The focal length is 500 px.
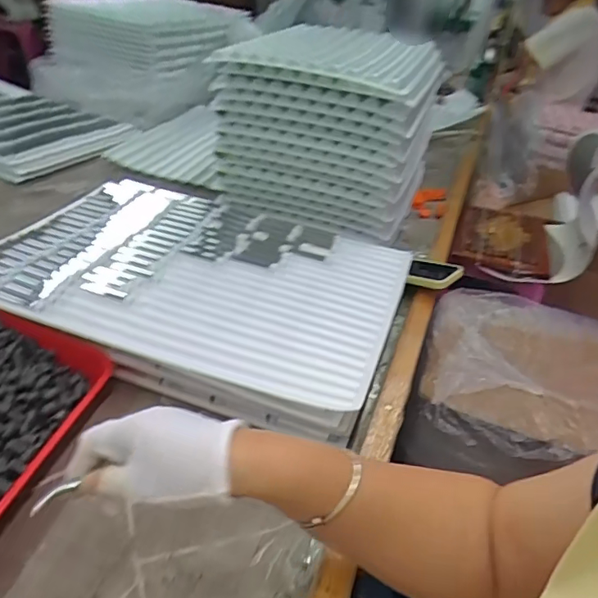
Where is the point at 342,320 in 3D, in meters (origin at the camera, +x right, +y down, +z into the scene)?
(0.050, 0.025, 0.573)

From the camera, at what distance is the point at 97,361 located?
0.551 metres

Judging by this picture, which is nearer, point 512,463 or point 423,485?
point 423,485

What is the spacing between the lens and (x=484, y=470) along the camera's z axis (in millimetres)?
851

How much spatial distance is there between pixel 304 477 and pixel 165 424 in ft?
0.337

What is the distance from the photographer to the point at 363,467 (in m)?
0.350

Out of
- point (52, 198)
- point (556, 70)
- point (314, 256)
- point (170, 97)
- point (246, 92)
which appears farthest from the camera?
point (556, 70)

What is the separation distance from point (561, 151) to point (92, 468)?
1.996 metres

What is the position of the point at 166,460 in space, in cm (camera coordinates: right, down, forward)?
(-8.6, 10.6, 32.4)

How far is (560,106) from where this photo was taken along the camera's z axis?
7.162 ft

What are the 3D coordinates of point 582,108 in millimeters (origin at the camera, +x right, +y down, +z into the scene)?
(1297, -871, 2269)

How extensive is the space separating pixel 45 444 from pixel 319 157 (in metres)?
0.541

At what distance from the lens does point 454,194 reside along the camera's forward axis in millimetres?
1139

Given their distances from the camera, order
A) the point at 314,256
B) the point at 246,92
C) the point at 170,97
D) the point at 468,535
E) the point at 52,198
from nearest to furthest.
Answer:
1. the point at 468,535
2. the point at 314,256
3. the point at 246,92
4. the point at 52,198
5. the point at 170,97

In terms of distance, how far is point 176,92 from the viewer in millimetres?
1278

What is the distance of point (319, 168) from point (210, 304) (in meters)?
0.325

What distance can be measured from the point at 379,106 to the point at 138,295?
0.418m

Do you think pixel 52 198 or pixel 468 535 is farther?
pixel 52 198

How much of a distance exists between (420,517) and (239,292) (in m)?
0.345

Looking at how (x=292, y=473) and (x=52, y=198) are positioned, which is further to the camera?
(x=52, y=198)

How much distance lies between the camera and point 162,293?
0.583 meters

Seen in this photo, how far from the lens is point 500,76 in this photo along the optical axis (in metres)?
1.608

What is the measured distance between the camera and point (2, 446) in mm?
438
